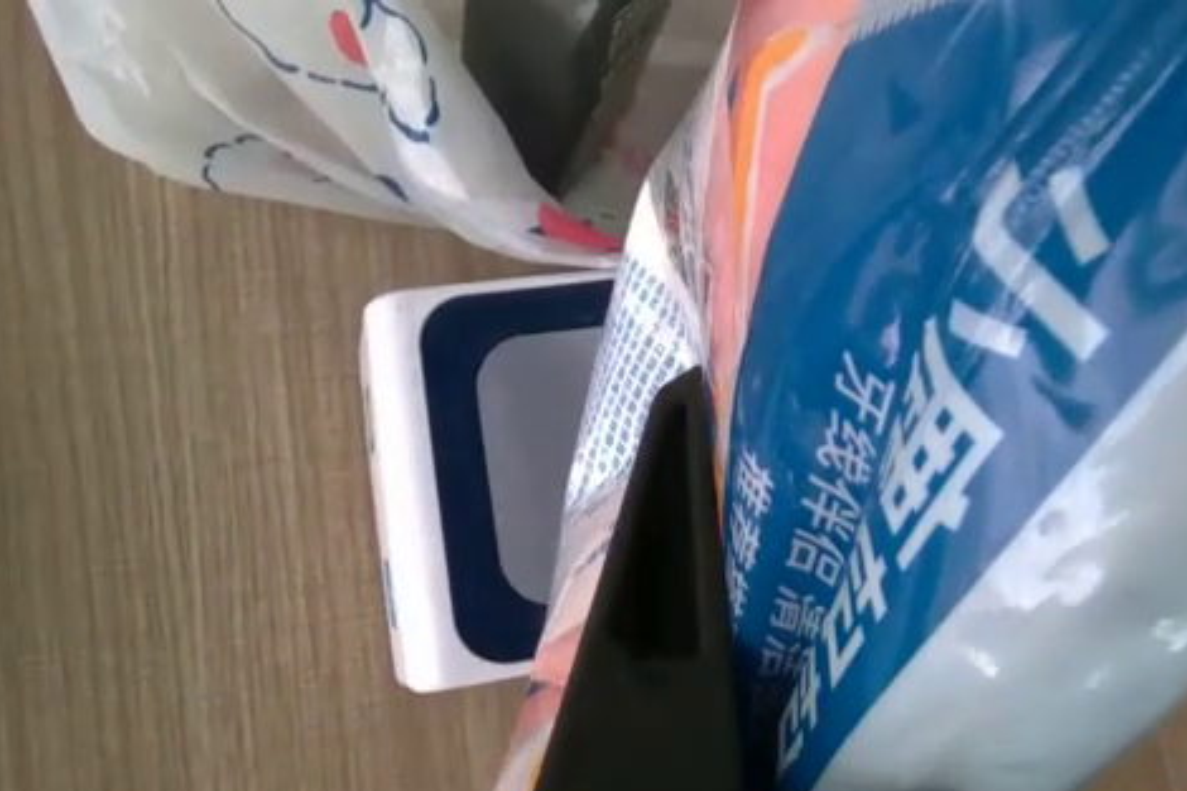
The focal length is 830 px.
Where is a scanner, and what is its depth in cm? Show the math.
Position in the image: (458, 481)
Edges: (486, 281), (486, 683)
Span in the image = 683 - 281 = 402 px
Actual span ~ 9.4 cm
Depth = focal length * actual span / span in the image = 830 * 9.4 / 402 = 19.4 cm
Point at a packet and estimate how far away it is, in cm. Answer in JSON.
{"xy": [1051, 380], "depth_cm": 5.3}
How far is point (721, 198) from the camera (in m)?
0.094
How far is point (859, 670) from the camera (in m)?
0.065
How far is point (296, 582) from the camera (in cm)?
22.4
